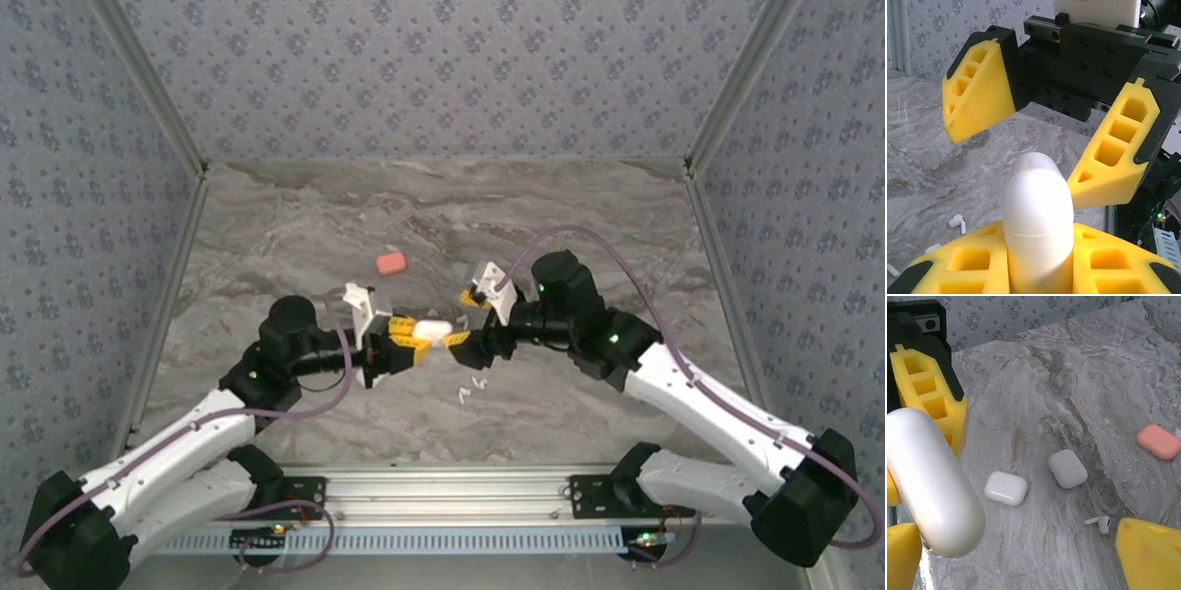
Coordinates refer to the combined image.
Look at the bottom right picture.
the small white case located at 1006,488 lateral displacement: left by 1.4 cm
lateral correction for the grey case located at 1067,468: right
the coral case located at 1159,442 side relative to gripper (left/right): right
